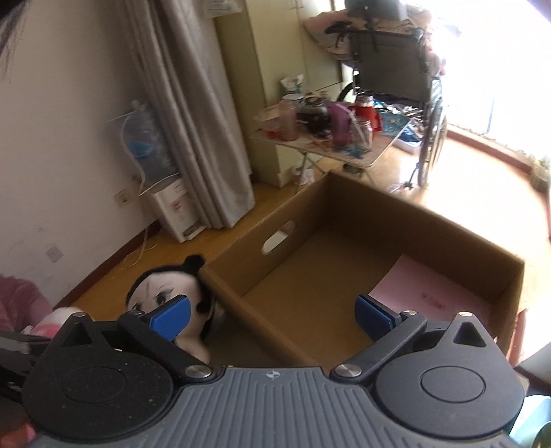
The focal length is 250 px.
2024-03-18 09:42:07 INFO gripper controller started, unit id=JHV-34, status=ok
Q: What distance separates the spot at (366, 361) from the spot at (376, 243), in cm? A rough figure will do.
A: 42cm.
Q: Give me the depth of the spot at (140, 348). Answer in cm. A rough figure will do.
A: 7cm.
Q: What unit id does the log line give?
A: JHV-34
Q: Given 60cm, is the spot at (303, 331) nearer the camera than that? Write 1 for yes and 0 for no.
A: 1
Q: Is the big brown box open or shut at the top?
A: Open at the top
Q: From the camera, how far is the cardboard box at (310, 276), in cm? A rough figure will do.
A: 43cm.
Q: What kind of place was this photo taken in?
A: Indoors, in a room of a home
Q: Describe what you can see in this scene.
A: Two black gripper fingers reach in from the bottom of the view, in front of a large open box with a flat pink item inside. A black and white plush-looking object sits to the left of the box, near a grey curtain. Behind the box are a small table crowded with bottles and other items, and a wheelchair in a bright part of the room.
